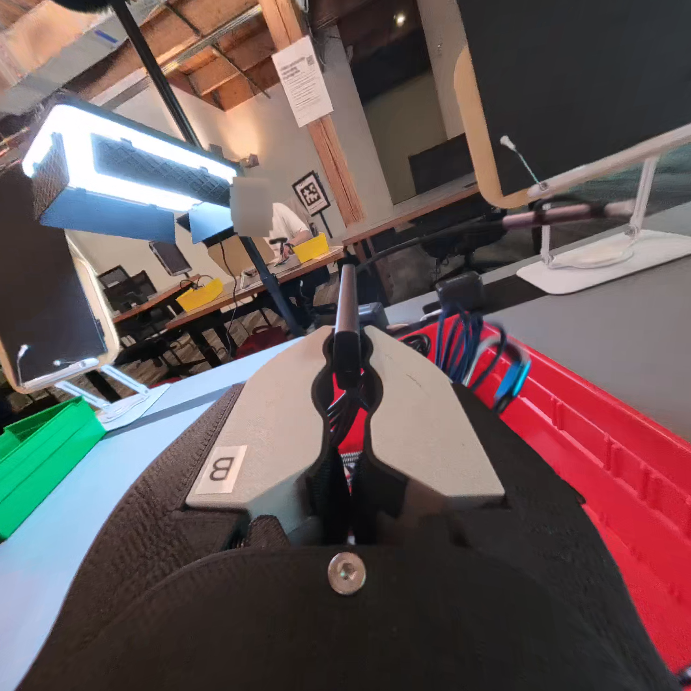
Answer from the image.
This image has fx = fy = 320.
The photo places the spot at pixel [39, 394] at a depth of 3.4 metres.
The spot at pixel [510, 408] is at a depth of 0.3 metres.
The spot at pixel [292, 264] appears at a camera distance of 2.0 metres.
